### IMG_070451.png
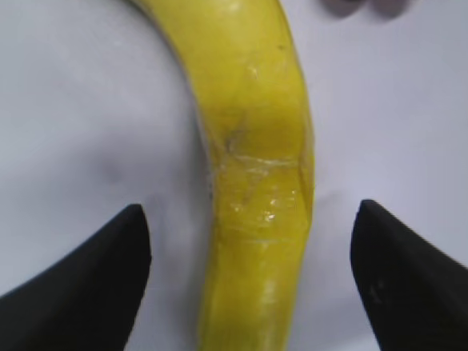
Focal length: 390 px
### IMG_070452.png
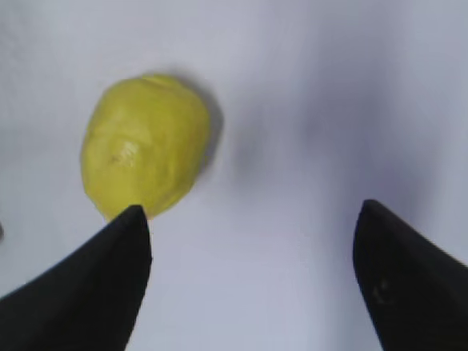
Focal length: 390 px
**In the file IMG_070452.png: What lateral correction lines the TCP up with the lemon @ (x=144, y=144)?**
left: 4.8 centimeters

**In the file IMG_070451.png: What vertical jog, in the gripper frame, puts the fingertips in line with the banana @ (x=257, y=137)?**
up: 3.3 centimeters

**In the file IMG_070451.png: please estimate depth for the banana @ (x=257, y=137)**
around 10.8 centimeters

